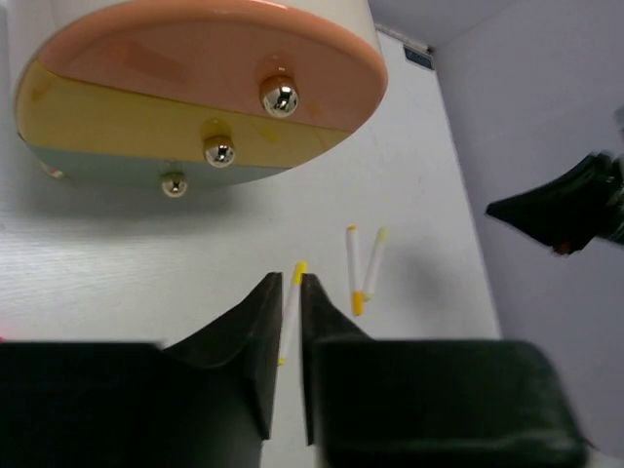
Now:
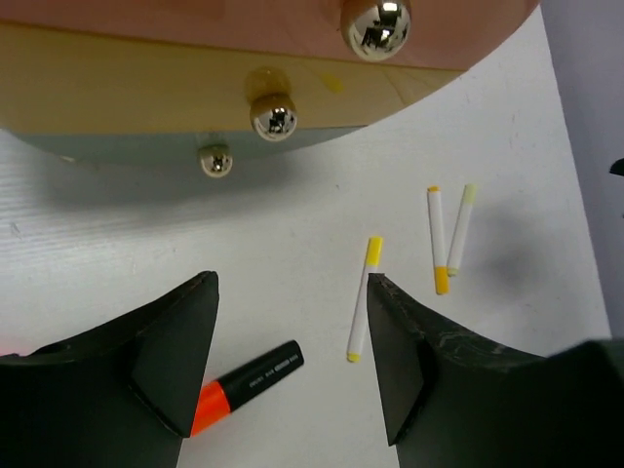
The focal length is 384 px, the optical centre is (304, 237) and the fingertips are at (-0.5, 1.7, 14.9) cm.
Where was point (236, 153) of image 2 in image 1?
[190, 181]
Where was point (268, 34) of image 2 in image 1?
[217, 97]
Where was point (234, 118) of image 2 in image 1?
[190, 152]
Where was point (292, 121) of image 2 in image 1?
[232, 154]
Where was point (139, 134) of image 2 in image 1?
[121, 157]
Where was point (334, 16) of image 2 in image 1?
[258, 91]
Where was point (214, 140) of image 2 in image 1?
[174, 169]
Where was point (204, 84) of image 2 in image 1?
[173, 124]
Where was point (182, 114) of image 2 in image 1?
[155, 144]
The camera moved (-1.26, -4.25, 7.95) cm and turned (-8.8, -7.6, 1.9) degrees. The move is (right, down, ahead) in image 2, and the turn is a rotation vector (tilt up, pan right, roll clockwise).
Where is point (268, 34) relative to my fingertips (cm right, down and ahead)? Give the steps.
Same point in image 1: (217, 97)
Lens distortion: small, but there's too little parallax to triangulate reliably
Depth: about 13.1 cm
Right of the camera = (x - centre x) * depth / focal length = (268 - 304) * 13.1 / 384 = -1.2 cm
Down from the camera = (y - centre y) * depth / focal length = (34 - 237) * 13.1 / 384 = -6.9 cm
From the fingertips = (right, down, depth) - fingertips = (-1.2, -6.9, 13.1) - (-0.5, 1.7, 14.9) = (-0.7, -8.6, -1.8) cm
Would the fingertips close on that exact spot? no
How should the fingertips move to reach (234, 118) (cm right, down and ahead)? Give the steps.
Same point in image 1: (190, 152)
Lens distortion: small
Corrected for the turn = (190, 152) rotated by (8.8, 7.6, -1.9) degrees = (236, 94)
Parallax in y = 94 - 118 = -24 px
Pixels from centre = 94 - 237 = -143 px
Depth = (focal length * move down - pixels from centre * move ahead) / parallax = (384 * (-4.25) - (-143) * 7.95) / (-24) = (-1632 - (-1136.85)) / (-24) = -495.15 / (-24) = 20.6 cm
Right of the camera = (x - centre x) * depth / focal length = (234 - 304) * 20.6 / 384 = -3.8 cm
Down from the camera = (y - centre y) * depth / focal length = (118 - 237) * 20.6 / 384 = -6.4 cm
From the fingertips = (right, down, depth) - fingertips = (-3.8, -6.4, 20.6) - (-0.5, 1.7, 14.9) = (-3.3, -8.1, 5.7) cm
Would the fingertips close on that exact spot? no
